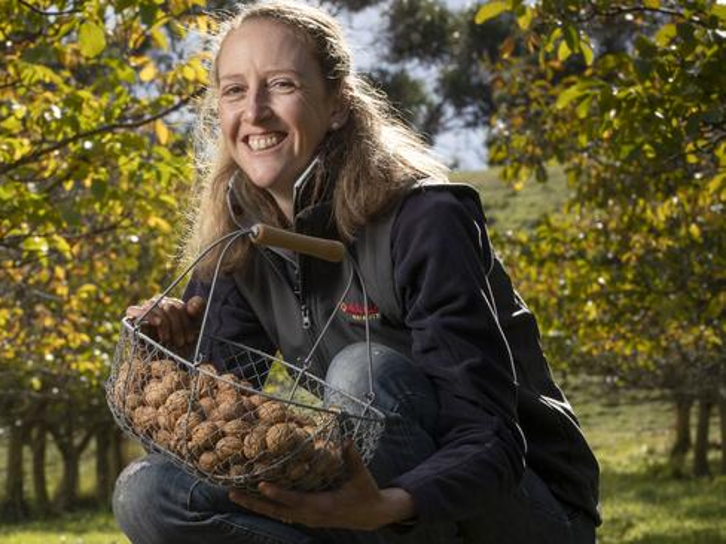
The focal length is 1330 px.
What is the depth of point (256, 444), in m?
2.63
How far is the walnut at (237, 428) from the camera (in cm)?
265.9
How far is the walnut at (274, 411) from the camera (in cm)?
269.1
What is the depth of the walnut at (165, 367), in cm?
296.7
